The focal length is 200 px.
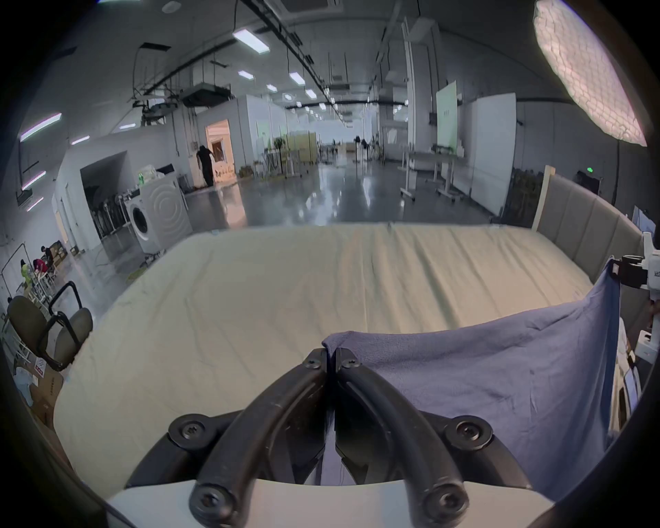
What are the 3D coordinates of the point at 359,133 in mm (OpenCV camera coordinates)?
(976, -4453, 5629)

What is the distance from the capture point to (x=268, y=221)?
7.803ft

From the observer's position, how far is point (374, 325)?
381 millimetres

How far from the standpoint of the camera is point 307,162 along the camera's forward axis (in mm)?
5981

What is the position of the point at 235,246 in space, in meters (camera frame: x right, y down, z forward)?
(-0.375, -0.072, 0.715)

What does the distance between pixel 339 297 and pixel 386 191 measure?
123.99 inches

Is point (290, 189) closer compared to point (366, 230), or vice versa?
point (366, 230)

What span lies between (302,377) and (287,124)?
763.5cm

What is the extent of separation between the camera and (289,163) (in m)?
4.92

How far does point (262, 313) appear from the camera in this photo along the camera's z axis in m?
0.42

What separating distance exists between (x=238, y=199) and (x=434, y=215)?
11.739ft

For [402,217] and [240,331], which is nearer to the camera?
[240,331]

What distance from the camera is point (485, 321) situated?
1.119 ft

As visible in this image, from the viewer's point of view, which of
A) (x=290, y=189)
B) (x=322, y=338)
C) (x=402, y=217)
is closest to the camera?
(x=322, y=338)

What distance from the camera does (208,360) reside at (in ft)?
1.03

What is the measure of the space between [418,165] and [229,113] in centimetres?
633.1

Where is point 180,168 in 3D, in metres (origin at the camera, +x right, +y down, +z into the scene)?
(-5.250, -3.387, 5.000)

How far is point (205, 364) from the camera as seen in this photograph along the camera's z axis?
307 millimetres

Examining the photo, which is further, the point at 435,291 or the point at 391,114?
the point at 391,114

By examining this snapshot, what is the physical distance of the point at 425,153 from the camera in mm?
2323

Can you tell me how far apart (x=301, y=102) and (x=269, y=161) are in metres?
2.52

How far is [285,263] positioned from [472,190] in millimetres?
3504

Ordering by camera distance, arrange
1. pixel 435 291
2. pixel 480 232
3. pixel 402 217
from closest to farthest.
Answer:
1. pixel 435 291
2. pixel 480 232
3. pixel 402 217
